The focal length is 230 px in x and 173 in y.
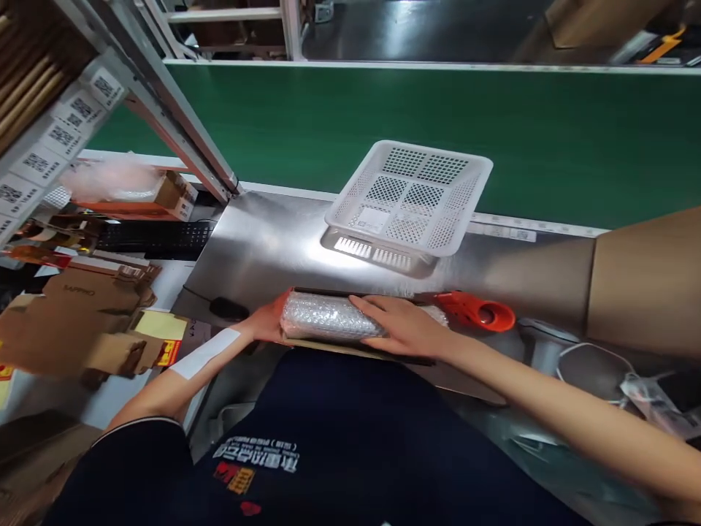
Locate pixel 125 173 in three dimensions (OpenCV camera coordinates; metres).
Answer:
(-0.608, -0.328, 0.490)

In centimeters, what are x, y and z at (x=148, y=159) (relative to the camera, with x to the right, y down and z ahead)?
(-53.1, -36.8, 49.1)

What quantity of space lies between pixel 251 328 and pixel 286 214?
1.588 ft

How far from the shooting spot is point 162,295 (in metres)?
0.623

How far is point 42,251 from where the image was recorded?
1.673 ft

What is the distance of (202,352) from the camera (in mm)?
355

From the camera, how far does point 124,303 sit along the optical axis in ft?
1.691

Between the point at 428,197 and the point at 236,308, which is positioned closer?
the point at 236,308

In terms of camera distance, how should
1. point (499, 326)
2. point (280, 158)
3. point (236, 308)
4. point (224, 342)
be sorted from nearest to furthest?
point (224, 342) → point (236, 308) → point (499, 326) → point (280, 158)

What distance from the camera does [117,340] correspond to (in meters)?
0.445

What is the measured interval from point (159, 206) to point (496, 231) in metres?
0.970

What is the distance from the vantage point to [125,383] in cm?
52.7

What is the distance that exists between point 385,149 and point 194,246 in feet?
2.326

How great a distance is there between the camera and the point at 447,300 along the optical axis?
0.626 meters

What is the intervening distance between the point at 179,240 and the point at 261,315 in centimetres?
51.2

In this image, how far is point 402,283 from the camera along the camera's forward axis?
677mm

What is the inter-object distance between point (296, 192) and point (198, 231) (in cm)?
37.2

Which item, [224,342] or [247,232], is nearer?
[224,342]

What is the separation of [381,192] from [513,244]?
40.0 centimetres

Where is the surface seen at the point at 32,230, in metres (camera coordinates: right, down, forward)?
(-0.946, -0.128, 0.471)

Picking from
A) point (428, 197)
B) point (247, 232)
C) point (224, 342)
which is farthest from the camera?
point (428, 197)

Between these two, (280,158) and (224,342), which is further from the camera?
(280,158)

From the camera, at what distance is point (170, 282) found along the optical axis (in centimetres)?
63.8
